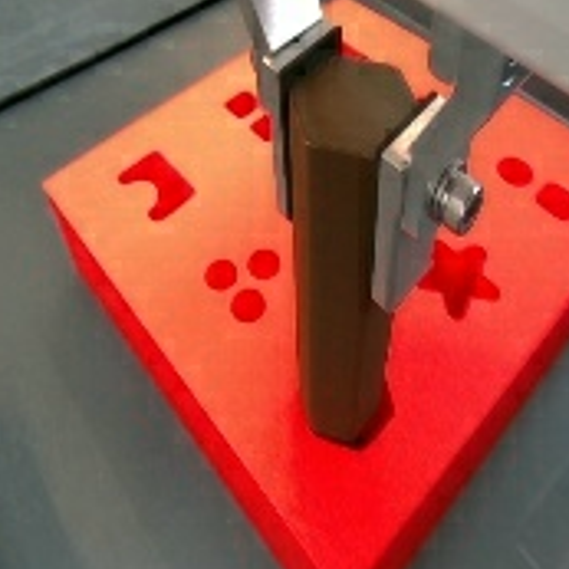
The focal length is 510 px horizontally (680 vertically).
Q1. Work out how far the spot at (373, 212) is from the camera's viewpoint.
A1. It's about 12.7 centimeters away.

Q2. I need to know: is the spot at (363, 126) nearer the camera than the spot at (491, 471) is? (yes/no)
A2. Yes.

Q3. What's the distance from my viewpoint to the spot at (373, 297)?
A3. Approximately 14.1 centimeters.

Q4. What is the distance between the camera and the spot at (333, 41)?
A4. Approximately 14.0 centimeters.

